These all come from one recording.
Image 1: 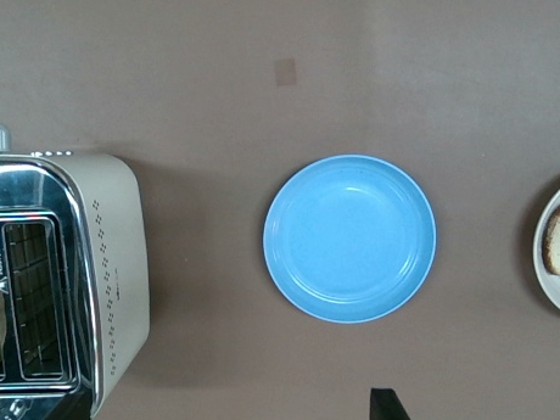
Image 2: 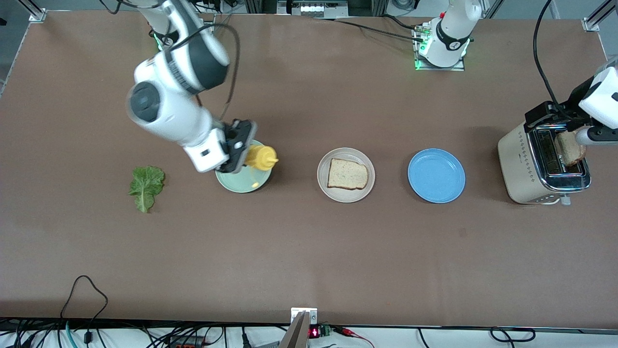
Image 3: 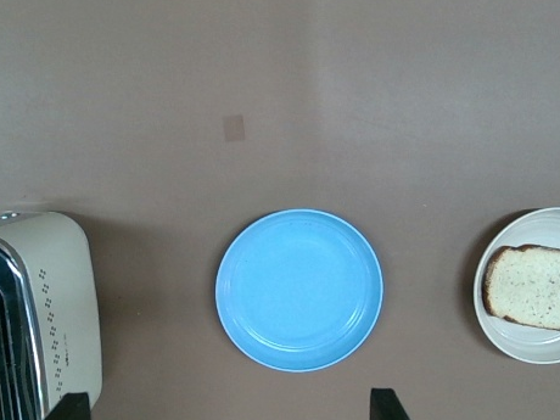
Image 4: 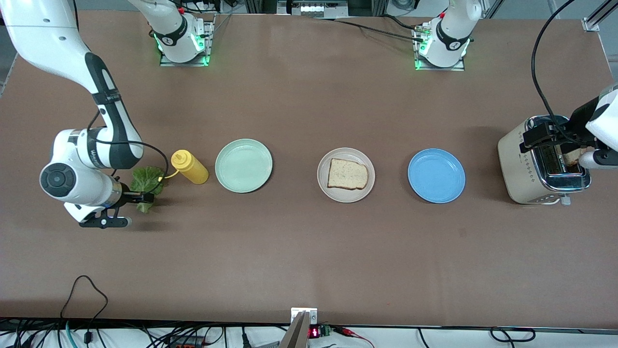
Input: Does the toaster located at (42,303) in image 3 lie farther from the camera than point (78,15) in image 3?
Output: nope
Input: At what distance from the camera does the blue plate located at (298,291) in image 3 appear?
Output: ~57.0 cm
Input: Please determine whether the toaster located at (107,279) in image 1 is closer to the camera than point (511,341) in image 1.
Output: yep
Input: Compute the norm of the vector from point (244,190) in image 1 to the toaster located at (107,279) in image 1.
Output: ~19.8 cm
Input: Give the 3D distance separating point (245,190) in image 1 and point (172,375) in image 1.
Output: ~25.4 cm
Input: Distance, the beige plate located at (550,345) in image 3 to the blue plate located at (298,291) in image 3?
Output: ~33.0 cm
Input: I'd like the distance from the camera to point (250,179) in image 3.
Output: ~55.8 cm
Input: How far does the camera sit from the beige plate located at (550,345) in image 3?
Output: ~60.1 cm
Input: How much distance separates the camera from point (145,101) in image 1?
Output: ~54.4 cm
